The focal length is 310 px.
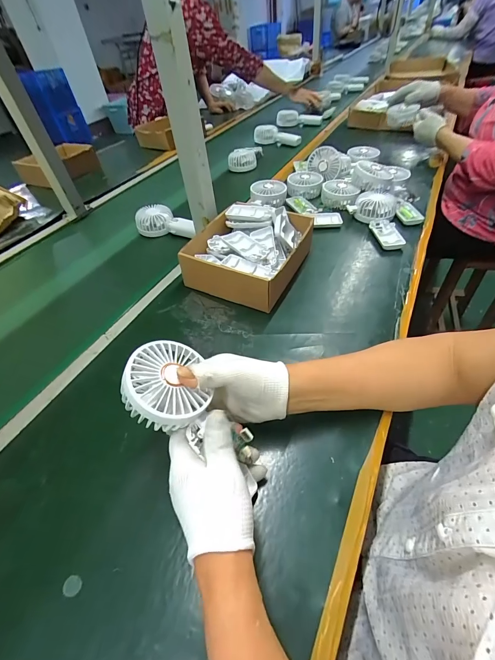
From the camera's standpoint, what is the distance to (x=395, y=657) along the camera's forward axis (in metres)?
0.263

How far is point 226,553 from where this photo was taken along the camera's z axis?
0.236 meters

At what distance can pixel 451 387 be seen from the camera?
360 mm

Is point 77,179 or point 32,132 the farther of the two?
point 77,179

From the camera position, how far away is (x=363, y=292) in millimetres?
533

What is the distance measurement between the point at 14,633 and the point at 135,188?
2.959 ft

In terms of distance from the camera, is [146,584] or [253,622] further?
[146,584]

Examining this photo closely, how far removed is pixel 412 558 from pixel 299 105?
5.213 ft

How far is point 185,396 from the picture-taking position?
0.980 feet

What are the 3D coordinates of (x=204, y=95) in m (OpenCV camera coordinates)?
(-0.219, -1.196, 1.572)

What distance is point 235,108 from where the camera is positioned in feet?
5.026

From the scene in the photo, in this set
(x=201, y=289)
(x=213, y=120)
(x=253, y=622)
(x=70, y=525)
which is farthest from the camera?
(x=213, y=120)

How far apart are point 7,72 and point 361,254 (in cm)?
76.7

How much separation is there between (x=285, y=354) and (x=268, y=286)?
106 mm

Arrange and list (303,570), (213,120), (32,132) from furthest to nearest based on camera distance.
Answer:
(213,120) → (32,132) → (303,570)

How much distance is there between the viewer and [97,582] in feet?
0.950

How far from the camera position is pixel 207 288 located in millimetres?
537

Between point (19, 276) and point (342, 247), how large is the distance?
0.724 m

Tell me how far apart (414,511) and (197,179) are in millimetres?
590

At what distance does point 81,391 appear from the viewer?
1.374ft

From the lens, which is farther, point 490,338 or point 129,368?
point 490,338

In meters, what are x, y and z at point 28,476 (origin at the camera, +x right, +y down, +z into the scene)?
(-0.249, 0.166, 0.350)

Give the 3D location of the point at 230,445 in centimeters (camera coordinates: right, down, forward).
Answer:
(-1.6, 10.7, 28.6)
